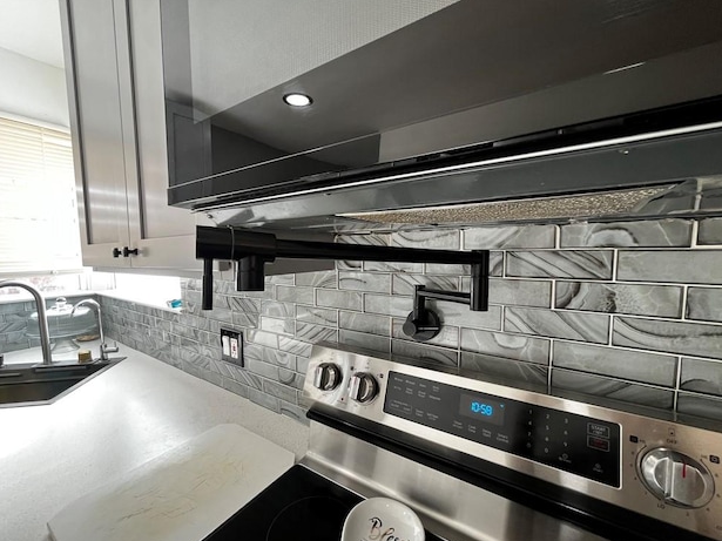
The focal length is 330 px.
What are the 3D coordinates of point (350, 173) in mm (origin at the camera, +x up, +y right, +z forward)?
(93, -10, 316)

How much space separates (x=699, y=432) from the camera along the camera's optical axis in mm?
453

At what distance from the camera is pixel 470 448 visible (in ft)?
2.04

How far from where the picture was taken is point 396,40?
0.29 metres

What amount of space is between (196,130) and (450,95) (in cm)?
46

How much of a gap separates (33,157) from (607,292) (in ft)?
10.2

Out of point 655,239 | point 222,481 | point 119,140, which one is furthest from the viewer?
point 119,140

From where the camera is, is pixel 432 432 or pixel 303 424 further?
pixel 303 424

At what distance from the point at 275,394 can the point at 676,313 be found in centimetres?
108

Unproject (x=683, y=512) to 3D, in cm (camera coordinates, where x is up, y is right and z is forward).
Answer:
(-33, 44, 45)

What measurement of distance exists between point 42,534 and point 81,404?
0.69 m

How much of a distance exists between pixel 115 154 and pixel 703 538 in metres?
1.52

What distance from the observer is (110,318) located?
6.89 feet

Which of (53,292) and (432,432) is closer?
(432,432)

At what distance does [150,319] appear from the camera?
1719 millimetres

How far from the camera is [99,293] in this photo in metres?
2.17

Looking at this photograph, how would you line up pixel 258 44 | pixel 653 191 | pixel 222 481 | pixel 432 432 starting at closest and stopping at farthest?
pixel 653 191
pixel 258 44
pixel 432 432
pixel 222 481

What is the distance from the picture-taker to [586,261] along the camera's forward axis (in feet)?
1.93

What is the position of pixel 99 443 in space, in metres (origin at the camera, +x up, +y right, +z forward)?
(-0.51, -0.78, 0.96)

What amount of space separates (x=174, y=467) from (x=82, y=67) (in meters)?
1.30

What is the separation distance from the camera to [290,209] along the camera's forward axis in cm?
44

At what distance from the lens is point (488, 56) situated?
25cm
